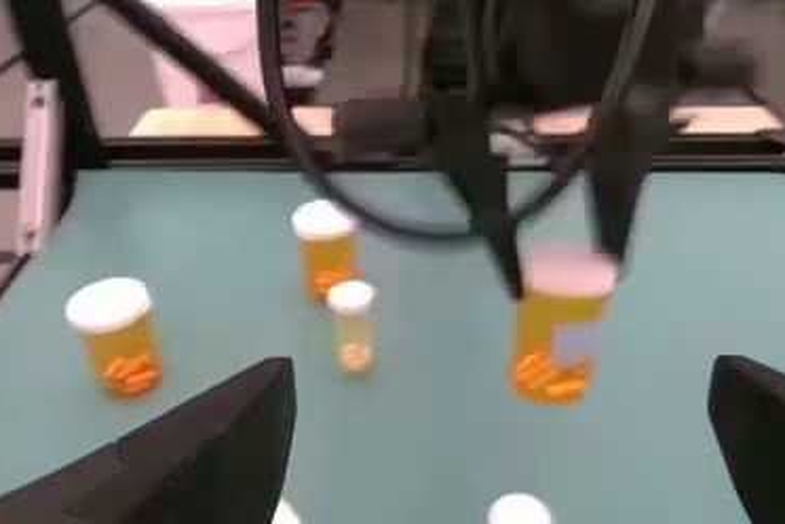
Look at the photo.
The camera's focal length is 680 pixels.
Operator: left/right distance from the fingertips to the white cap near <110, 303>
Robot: Roughly 20.8 centimetres left for the white cap near <110, 303>.
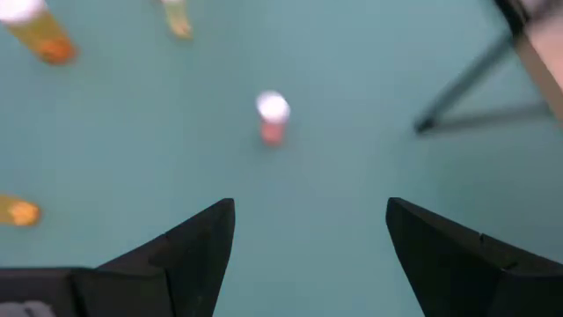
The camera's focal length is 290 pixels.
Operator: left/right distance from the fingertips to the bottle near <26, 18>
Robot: Roughly 26.0 centimetres left for the bottle near <26, 18>.
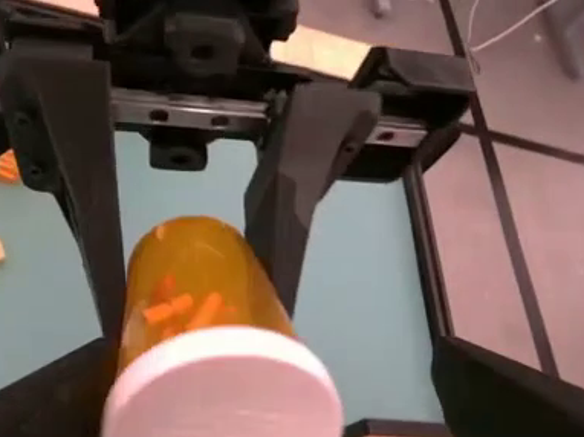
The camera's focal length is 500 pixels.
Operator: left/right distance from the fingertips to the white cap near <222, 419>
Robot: Roughly 1.1 centimetres left for the white cap near <222, 419>.
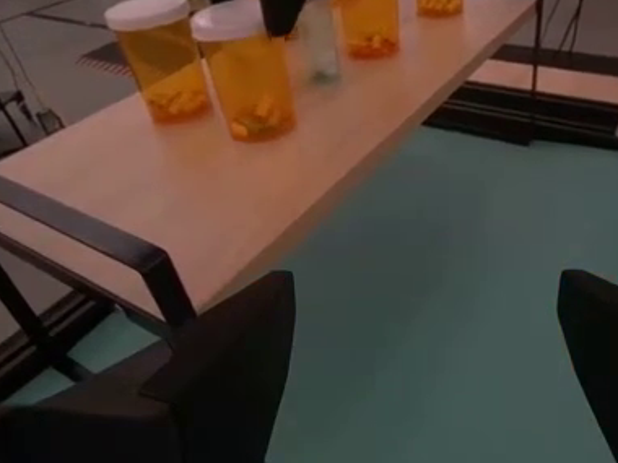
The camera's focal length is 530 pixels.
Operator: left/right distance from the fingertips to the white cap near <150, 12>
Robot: Roughly 13.5 centimetres left for the white cap near <150, 12>.
